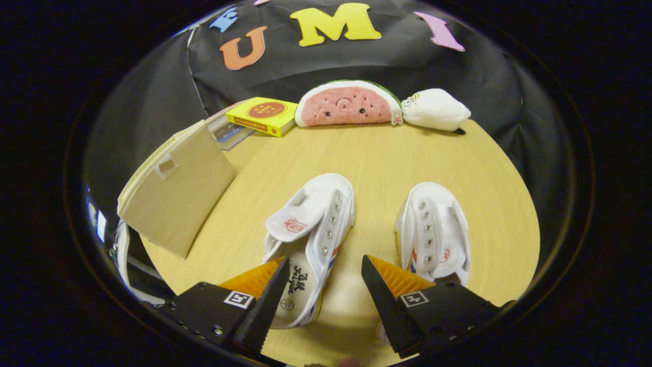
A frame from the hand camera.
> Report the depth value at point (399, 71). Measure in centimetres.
approx. 44.2 centimetres
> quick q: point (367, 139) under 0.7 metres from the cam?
yes
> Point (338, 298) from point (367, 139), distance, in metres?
approx. 0.363 metres
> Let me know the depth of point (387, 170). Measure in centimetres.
approx. 27.5 centimetres
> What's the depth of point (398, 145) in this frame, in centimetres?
approx. 33.3 centimetres
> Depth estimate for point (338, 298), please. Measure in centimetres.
approx. 13.3 centimetres
